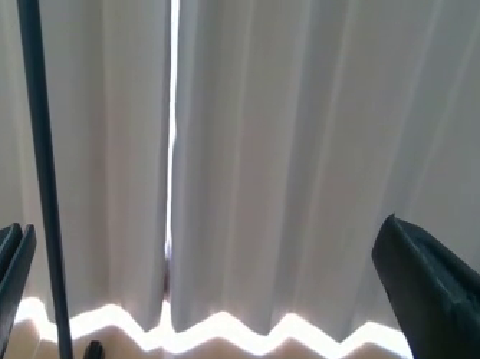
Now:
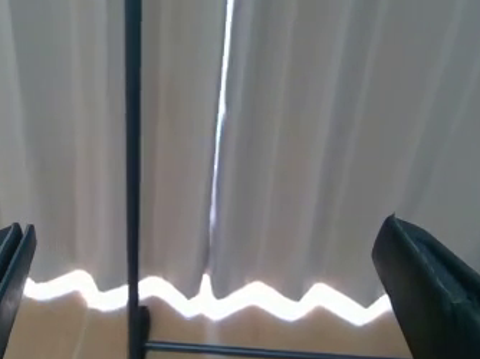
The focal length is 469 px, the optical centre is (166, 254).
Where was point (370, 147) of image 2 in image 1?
[341, 170]
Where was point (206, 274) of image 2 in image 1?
[166, 303]
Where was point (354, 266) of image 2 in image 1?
[328, 294]
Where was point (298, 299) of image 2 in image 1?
[266, 332]
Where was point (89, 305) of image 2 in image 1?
[41, 336]
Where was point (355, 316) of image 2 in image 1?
[329, 351]
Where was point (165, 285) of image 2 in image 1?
[123, 313]
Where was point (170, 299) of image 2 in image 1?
[128, 329]
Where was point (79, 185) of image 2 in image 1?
[22, 209]
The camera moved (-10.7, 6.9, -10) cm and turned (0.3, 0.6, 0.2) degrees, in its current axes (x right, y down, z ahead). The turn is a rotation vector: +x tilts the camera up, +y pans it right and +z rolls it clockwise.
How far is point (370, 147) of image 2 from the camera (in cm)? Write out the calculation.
Same point in image 1: (341, 170)
Lens distortion: small
Corrected for the turn = (341, 170) rotated by (-0.3, -0.6, -0.2) degrees = (335, 172)
Disparity in x = 335 − 370 = -35 px
Pixels from centre = 335 − 166 = 169 px
Depth = (focal length × move right − pixels from centre × move ahead) ÷ disparity = (469 × (-10.7) − 169 × (-10)) ÷ (-35) = (-5018.3 − (-1690)) ÷ (-35) = -3328.3 ÷ (-35) = 95.1 cm
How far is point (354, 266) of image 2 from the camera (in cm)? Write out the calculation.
Same point in image 1: (328, 294)
Lens distortion: small
Corrected for the turn = (328, 294) rotated by (-0.3, -0.6, -0.2) degrees = (323, 296)
Disparity in x = 323 − 354 = -31 px
Pixels from centre = 323 − 166 = 157 px
Depth = (focal length × move right − pixels from centre × move ahead) ÷ disparity = (469 × (-10.7) − 157 × (-10)) ÷ (-31) = (-5018.3 − (-1570)) ÷ (-31) = -3448.3 ÷ (-31) = 111.2 cm
